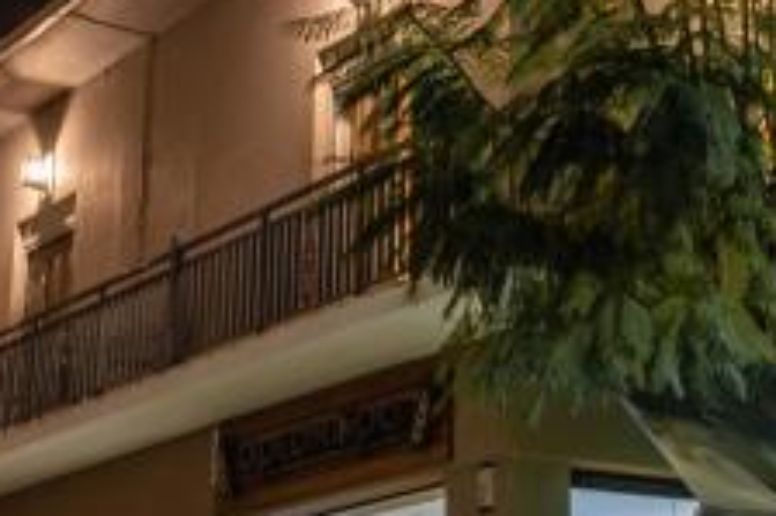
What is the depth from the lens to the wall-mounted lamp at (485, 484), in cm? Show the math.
Edge pixels: (485, 461), (485, 512)
Real size across the line of sight ≈ 33.9 cm
Size in the image = 512 − 461 = 51 px
Focal length ≈ 2130 px
Distance from the camera = focal length × real size ÷ size in the image = 2130 × 33.9 ÷ 51 = 1415.8 cm
